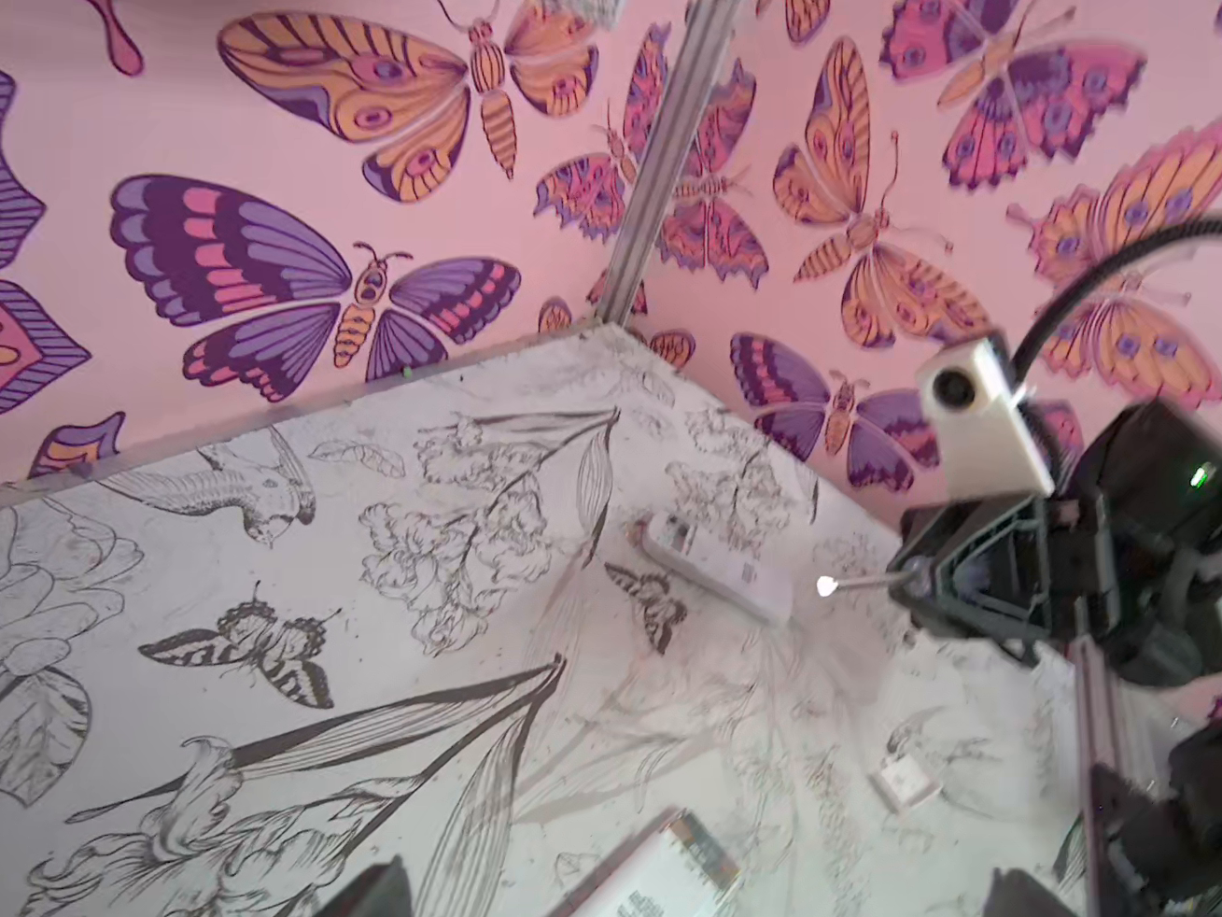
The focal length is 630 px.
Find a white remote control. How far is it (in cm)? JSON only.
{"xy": [677, 543], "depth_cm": 56.1}
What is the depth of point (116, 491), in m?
0.39
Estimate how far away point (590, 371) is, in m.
0.73
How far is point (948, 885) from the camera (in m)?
0.45
